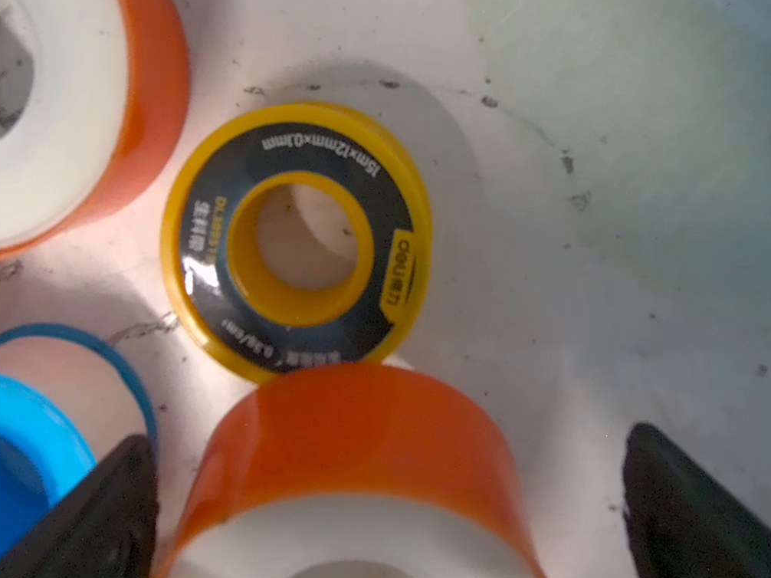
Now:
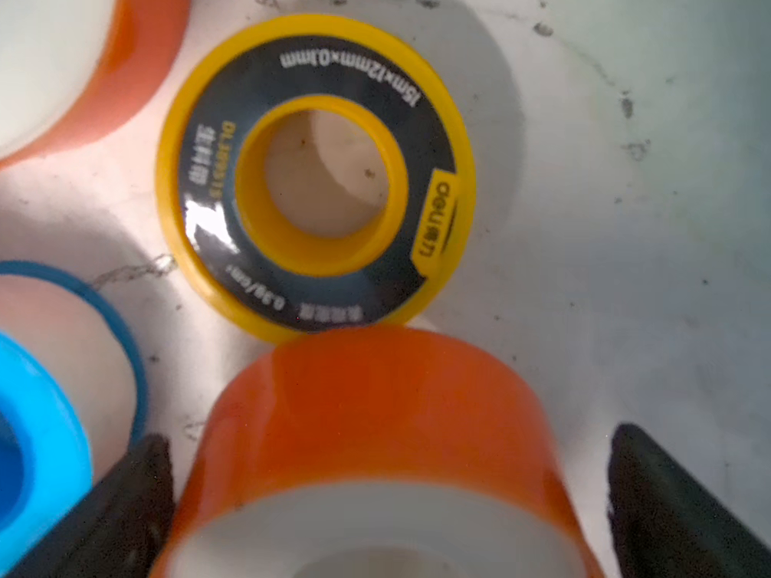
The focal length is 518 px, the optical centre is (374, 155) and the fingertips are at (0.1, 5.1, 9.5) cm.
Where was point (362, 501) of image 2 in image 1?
[334, 517]
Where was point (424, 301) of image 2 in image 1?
[393, 344]
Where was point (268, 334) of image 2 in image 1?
[261, 379]
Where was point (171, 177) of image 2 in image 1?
[173, 246]
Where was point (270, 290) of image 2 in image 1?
[260, 340]
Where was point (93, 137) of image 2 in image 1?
[108, 212]
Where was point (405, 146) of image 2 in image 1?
[368, 210]
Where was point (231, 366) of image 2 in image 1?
[228, 408]
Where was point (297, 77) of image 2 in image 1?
[277, 157]
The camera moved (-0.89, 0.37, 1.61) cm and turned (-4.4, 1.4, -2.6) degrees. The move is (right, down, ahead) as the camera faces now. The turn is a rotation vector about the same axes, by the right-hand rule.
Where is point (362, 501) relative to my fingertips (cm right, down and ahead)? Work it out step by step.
Same point in image 1: (334, 517)
Lens distortion: small
Without the rotation = (334, 517) rotated by (4.4, -1.4, 2.6) degrees = (309, 459)
Parallax in x = 309 - 362 = -53 px
Pixels from centre = 309 - 374 = -65 px
Depth = (focal length · move right - pixels from centre · move ahead) / parallax = (518 · (-0.89) - (-65) · 1.61) / (-53) = (-461.02 - (-104.65)) / (-53) = -356.37 / (-53) = 6.7 cm
Right of the camera ≈ -0.2 cm
Down from the camera ≈ 4.2 cm
Offset = (right, down, depth) - fingertips = (-0.2, 4.2, 6.7) - (0.1, 5.1, 9.5) = (-0.3, -0.9, -2.8) cm
Between the fingers? no
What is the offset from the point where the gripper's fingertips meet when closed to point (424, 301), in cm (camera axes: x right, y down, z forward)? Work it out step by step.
Same point in image 1: (393, 344)
Lens distortion: small
Without the rotation = (393, 344) rotated by (4.4, -1.4, 2.6) degrees = (373, 300)
Parallax in x = 373 - 424 = -51 px
Pixels from centre = 373 - 374 = -1 px
Depth = (focal length · move right - pixels from centre · move ahead) / parallax = (518 · (-0.89) - (-1) · 1.61) / (-51) = (-461.02 - (-1.61)) / (-51) = -459.41 / (-51) = 9.0 cm
Right of the camera = (x - centre x) · depth / focal length = (424 - 374) · 9.0 / 518 = 0.9 cm
Down from the camera = (y - centre y) · depth / focal length = (301 - 155) · 9.0 / 518 = 2.5 cm
Offset = (right, down, depth) - fingertips = (0.9, 2.5, 9.0) - (0.1, 5.1, 9.5) = (0.8, -2.6, -0.5) cm
Between the fingers? no
